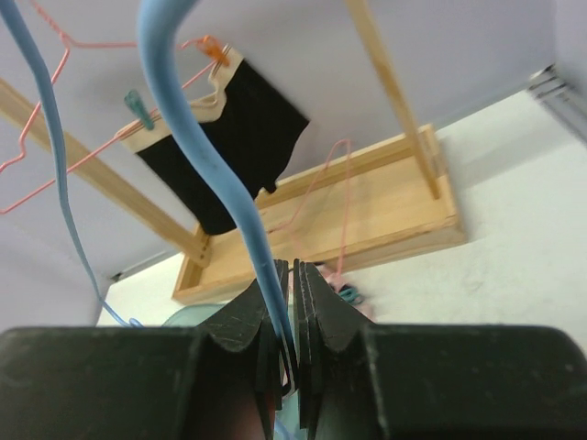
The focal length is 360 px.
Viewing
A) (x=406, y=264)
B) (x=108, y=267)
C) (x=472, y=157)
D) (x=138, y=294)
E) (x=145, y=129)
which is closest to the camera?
(x=145, y=129)

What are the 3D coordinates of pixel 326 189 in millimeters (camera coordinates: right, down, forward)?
(74, -62, 760)

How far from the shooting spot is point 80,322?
91.2cm

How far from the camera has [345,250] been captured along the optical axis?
0.581m

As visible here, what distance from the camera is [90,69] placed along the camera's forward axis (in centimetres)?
62.6

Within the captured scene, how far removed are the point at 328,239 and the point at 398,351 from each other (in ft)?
2.120

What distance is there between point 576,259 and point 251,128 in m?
0.508

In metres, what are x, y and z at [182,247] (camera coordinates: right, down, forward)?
(-0.234, 0.062, 0.773)

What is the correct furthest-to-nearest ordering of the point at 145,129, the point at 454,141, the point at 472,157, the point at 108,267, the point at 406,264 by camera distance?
the point at 108,267, the point at 454,141, the point at 472,157, the point at 406,264, the point at 145,129

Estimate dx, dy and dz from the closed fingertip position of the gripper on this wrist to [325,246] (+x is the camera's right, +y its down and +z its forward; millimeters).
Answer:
(65, 32, 520)

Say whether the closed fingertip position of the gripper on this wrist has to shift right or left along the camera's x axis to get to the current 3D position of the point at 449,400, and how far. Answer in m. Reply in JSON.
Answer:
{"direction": "right", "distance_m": 0.016}

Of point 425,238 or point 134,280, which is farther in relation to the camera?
point 134,280

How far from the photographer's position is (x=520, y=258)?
1.570 feet

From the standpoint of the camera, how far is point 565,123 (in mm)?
566

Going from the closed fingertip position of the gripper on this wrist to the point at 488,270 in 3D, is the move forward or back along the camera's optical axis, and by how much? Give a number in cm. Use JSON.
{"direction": "forward", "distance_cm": 34.2}

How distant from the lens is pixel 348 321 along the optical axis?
8.1 cm

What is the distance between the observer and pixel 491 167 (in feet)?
1.927

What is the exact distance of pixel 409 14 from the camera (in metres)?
0.582

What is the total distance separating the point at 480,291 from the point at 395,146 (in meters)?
0.319

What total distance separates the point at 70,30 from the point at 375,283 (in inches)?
25.23

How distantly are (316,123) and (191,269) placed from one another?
41.1 centimetres

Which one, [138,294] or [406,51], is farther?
[138,294]

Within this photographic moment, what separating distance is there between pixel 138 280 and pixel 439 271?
753 mm

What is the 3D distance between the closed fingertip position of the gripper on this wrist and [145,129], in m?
0.443

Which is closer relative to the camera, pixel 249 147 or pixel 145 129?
pixel 145 129

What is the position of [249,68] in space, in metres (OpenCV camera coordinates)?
(-0.071, -0.256, 0.612)

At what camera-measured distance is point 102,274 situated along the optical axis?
1.034m
